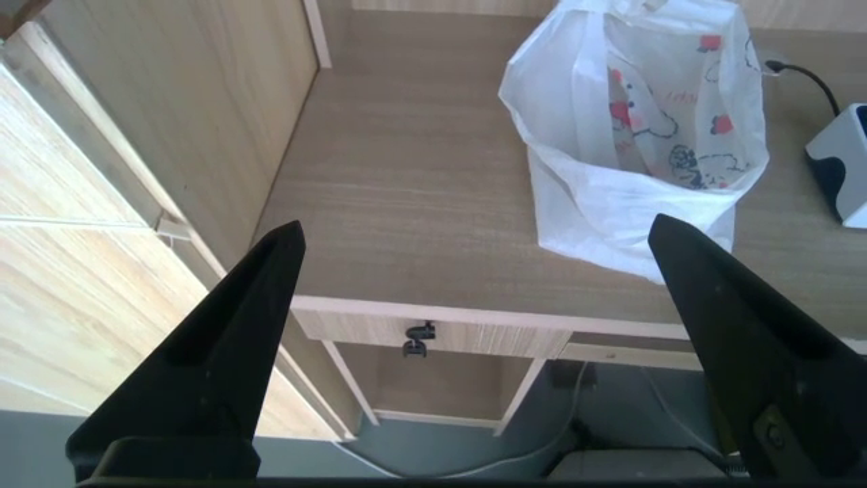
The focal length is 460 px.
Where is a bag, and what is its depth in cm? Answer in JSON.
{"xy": [652, 136], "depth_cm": 49.2}
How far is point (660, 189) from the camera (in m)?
0.329
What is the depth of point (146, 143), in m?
0.273
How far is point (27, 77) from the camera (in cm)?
20.8
